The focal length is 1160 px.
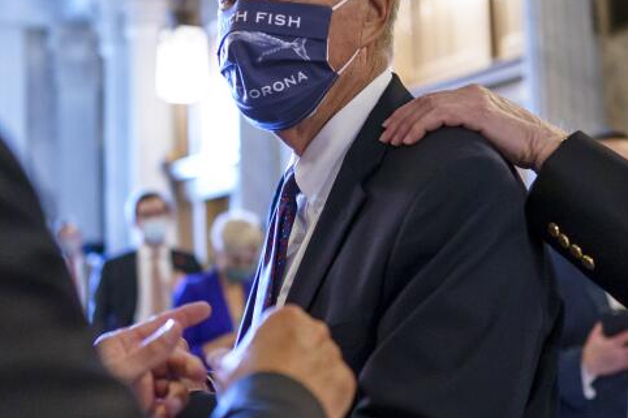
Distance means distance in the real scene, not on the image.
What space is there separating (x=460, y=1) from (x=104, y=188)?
8.54 meters

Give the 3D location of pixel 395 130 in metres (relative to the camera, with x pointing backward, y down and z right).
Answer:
(-1.63, -0.11, 0.12)

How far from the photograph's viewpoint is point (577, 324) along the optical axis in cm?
386

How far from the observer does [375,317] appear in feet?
4.93

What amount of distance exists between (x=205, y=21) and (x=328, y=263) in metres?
11.2

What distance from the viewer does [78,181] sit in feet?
51.5

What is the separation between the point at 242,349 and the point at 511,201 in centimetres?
63

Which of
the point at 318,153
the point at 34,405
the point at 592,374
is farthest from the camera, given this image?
the point at 592,374

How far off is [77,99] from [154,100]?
2869 mm

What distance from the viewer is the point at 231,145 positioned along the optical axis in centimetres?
1179

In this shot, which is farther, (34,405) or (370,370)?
(370,370)

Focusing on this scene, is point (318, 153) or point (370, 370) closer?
point (370, 370)

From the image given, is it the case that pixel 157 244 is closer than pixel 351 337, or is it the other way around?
pixel 351 337

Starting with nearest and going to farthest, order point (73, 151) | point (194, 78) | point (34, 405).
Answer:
1. point (34, 405)
2. point (194, 78)
3. point (73, 151)

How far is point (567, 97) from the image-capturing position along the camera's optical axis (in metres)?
6.41

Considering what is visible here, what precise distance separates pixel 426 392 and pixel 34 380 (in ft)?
2.46

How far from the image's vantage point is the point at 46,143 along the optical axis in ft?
52.0

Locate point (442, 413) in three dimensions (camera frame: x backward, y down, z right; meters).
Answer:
(-1.34, 0.23, 0.15)

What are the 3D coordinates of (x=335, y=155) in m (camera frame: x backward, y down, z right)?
(-1.80, -0.08, 0.03)

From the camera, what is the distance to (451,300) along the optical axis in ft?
4.60

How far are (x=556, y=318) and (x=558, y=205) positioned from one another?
17 cm

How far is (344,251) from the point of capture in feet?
5.19

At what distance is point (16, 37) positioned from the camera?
1601 centimetres
